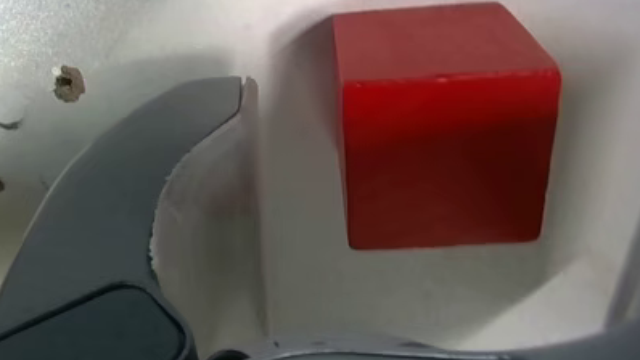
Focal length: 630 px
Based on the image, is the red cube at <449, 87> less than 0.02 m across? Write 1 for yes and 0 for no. 0
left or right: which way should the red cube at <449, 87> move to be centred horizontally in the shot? left
